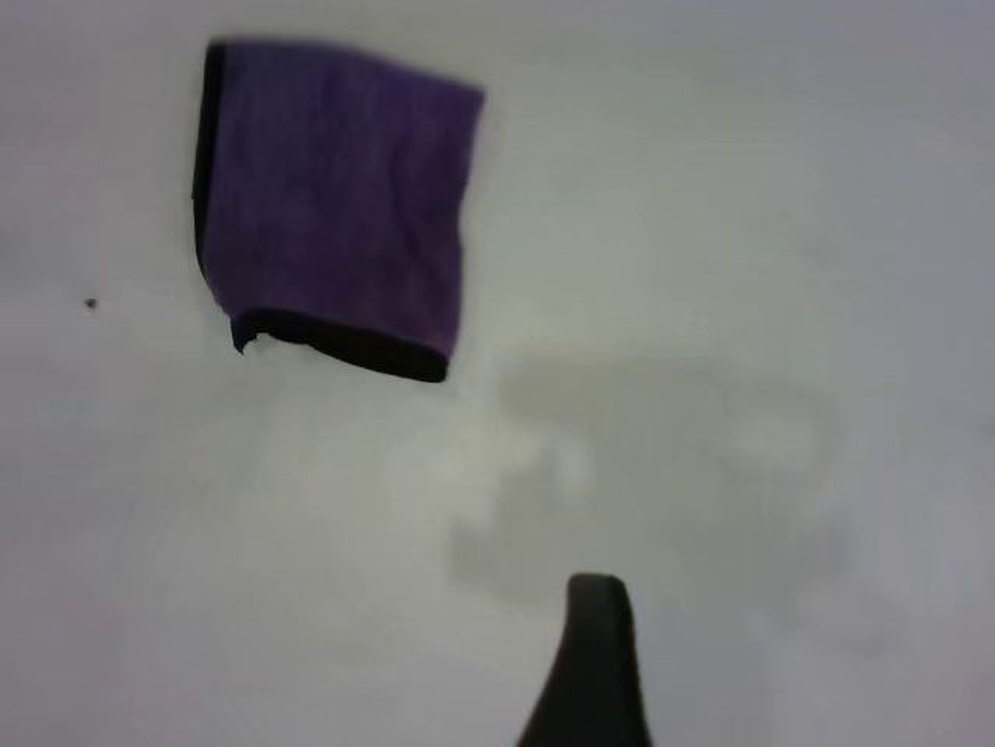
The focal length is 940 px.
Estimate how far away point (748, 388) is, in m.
0.39
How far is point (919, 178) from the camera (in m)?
0.40
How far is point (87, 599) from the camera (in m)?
0.38
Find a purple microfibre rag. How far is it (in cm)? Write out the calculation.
Location: (333, 170)
Edge pixels: (194, 192), (457, 221)
Size in the image = √((457 − 194)² + (221 − 192)²) = 265 px
Physical size ≈ 10.8 cm
Distance = focal length × physical size / size in the image = 940 × 10.8 / 265 = 38.3 cm
